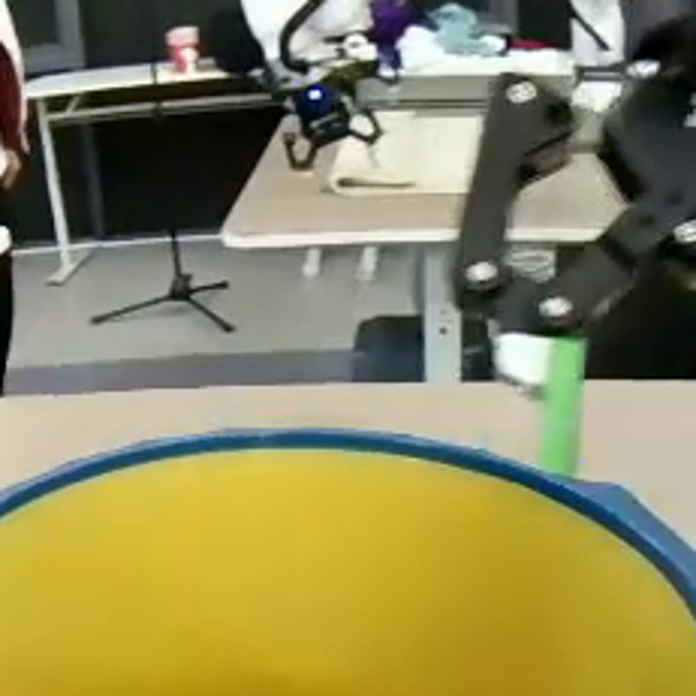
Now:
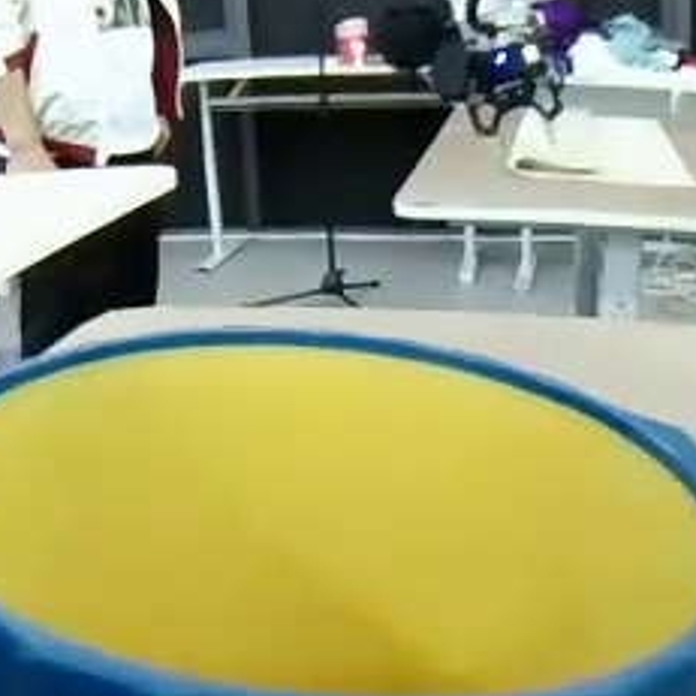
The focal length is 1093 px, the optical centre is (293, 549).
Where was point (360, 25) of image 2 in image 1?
[190, 33]
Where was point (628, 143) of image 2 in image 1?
[450, 149]
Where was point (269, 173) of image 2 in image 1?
[111, 181]
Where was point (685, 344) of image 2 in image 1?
[456, 401]
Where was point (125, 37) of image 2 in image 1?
out of view
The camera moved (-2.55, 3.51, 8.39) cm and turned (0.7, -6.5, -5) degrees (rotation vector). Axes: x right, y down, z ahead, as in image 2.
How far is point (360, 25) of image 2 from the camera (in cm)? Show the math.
Match in image 1: (190, 33)
Lens distortion: too large to triangulate
Estimated depth ≈ 379.2 cm
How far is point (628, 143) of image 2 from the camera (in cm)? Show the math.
Match in image 1: (450, 149)
Lens distortion: too large to triangulate
Estimated depth ≈ 177.2 cm
